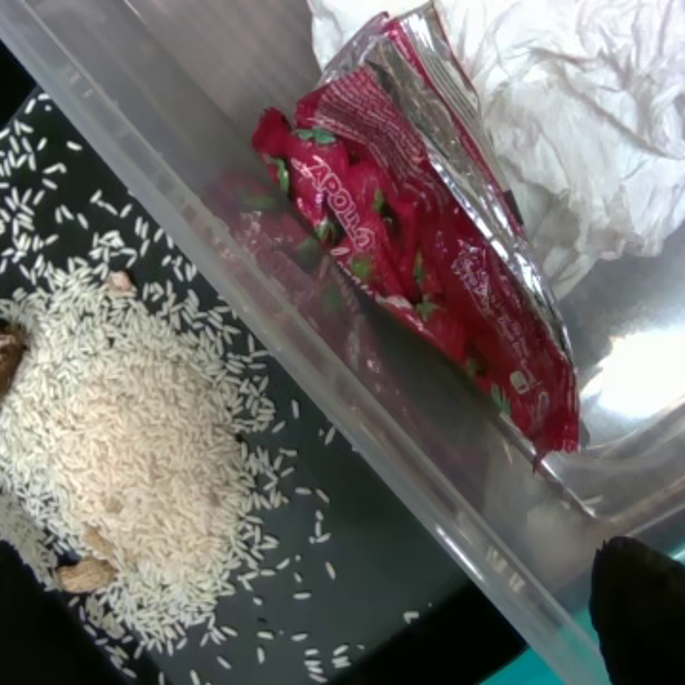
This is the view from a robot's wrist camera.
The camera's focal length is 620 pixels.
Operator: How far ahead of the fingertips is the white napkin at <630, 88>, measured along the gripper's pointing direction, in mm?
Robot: about 102mm
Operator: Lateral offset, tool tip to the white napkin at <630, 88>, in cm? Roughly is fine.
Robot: 9cm right
